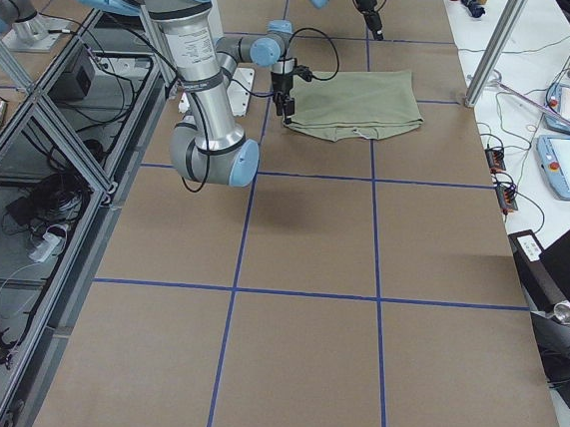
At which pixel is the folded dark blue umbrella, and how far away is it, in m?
(468, 0), 2.027 m
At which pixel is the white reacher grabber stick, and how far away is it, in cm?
(536, 104), 157.7 cm
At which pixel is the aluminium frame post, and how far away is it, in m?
(518, 3), 1.094 m
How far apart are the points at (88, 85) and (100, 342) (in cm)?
213.9
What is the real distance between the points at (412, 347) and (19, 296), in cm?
180.4
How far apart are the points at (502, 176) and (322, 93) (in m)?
0.75
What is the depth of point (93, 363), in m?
0.91
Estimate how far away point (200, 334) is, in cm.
95.3
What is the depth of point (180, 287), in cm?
102.2
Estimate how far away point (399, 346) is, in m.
0.94
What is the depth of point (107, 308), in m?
0.99
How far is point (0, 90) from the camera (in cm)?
151.6
